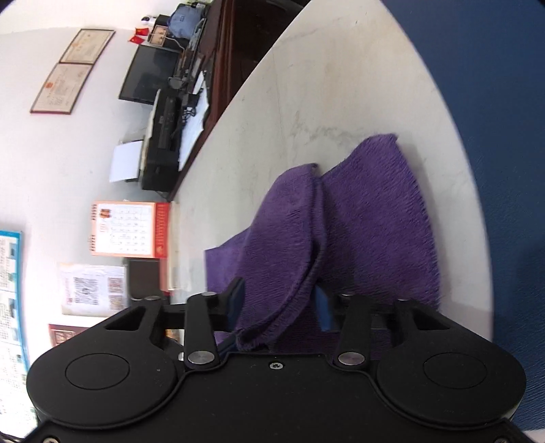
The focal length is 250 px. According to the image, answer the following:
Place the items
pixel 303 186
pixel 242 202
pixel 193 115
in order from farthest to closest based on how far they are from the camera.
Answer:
pixel 193 115 > pixel 242 202 > pixel 303 186

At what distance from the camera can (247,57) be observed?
2.676ft

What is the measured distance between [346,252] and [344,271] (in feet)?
0.035

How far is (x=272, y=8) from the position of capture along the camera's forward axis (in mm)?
1115

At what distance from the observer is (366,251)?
0.421ft

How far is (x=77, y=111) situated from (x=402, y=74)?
1569 millimetres

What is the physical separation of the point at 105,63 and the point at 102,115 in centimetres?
45.6

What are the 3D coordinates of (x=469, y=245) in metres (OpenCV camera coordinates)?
(0.091, 0.011, 0.094)

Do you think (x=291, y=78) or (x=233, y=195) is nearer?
(x=291, y=78)

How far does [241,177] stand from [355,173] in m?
0.209

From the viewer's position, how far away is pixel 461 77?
0.091 meters

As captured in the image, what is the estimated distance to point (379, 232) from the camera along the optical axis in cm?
12.3

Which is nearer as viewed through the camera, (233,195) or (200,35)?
(233,195)

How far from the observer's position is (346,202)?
14.1 centimetres

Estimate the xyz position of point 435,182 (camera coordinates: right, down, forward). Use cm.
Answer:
(8.3, -2.0, 11.2)

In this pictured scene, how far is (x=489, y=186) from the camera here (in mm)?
85

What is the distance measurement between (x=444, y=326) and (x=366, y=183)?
0.290 feet

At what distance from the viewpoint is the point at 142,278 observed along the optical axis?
0.784m

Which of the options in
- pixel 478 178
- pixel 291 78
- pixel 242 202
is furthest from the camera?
pixel 242 202

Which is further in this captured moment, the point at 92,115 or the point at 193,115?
the point at 92,115

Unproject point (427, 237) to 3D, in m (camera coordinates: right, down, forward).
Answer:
(0.072, 0.007, 0.106)

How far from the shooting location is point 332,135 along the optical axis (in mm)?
183
